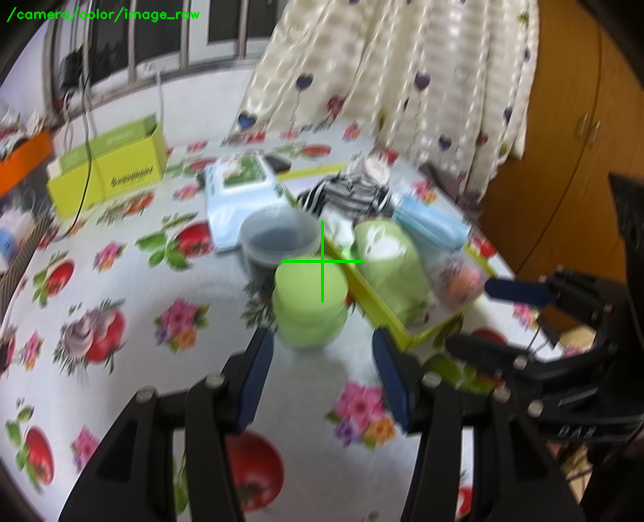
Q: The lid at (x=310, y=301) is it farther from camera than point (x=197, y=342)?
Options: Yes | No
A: No
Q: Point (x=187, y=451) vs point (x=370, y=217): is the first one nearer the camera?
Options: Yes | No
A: Yes
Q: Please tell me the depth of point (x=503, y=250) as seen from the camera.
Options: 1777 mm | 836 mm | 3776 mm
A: 836 mm
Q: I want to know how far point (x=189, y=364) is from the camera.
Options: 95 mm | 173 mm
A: 173 mm
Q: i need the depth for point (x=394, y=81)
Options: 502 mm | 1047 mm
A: 502 mm
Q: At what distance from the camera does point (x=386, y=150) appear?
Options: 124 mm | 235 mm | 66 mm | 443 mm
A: 443 mm
